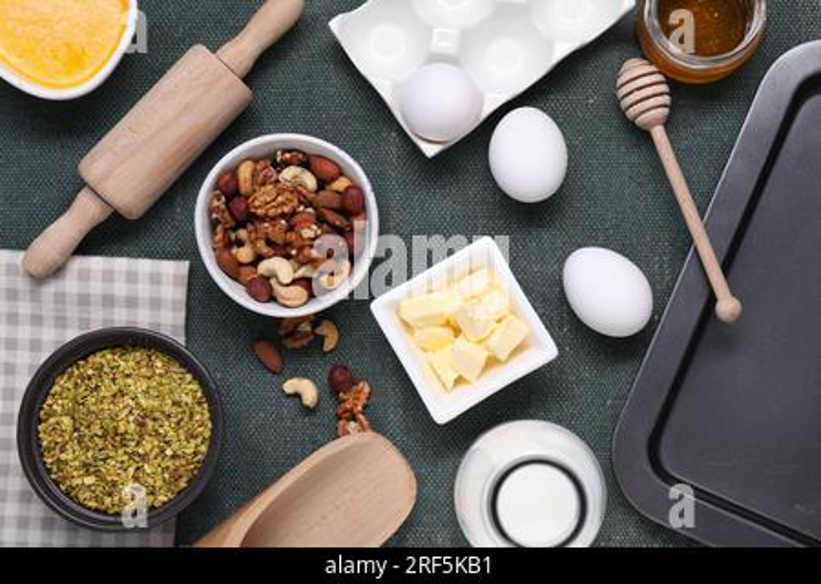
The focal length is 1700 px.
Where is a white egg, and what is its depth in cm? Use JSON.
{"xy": [528, 156], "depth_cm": 101.2}
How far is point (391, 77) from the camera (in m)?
1.062
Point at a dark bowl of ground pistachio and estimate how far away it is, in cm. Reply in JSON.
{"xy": [119, 429], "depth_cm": 100.7}
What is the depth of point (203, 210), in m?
1.014
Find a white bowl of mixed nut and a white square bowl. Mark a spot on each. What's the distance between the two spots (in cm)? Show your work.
White bowl of mixed nut: pixel (287, 225), depth ≈ 102.2 cm
White square bowl: pixel (497, 371), depth ≈ 102.0 cm
Difference in the image plane ≈ 15.4 cm
Depth difference = 102.2 - 102.0 = 0.2 cm
Distance = √(difference in the image plane² + depth difference²) = √(15.4² + 0.2²) = 15.4 cm
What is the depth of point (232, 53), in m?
1.035
